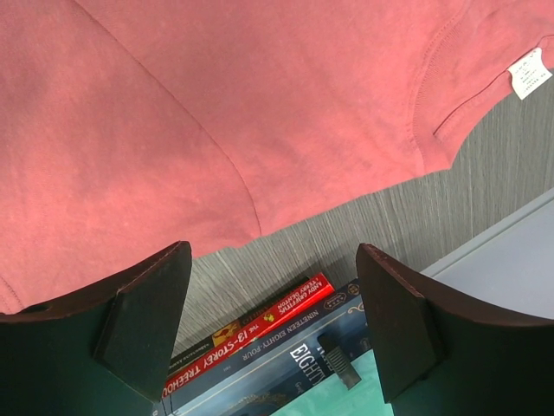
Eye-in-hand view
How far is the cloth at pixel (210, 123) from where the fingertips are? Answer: about 88 mm
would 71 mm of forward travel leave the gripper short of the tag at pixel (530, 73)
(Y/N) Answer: Y
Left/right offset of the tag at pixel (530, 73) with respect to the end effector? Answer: 192 mm to the right
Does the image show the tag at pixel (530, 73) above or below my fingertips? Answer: above
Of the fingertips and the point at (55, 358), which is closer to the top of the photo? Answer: the fingertips
